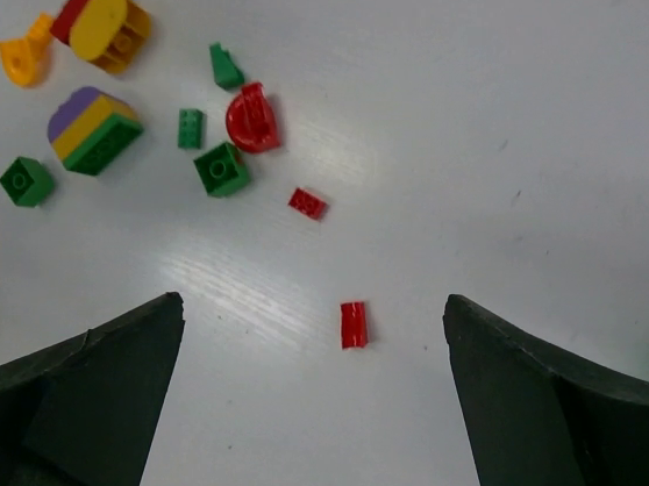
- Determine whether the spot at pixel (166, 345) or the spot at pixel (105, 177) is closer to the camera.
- The spot at pixel (166, 345).
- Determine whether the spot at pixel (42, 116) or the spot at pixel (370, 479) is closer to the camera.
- The spot at pixel (370, 479).
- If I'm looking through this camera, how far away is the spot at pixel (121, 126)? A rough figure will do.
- 37 centimetres.
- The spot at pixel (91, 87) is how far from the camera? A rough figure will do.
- 37 centimetres.
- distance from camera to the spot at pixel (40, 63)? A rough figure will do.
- 42 centimetres.
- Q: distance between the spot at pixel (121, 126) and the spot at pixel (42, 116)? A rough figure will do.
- 11 centimetres.
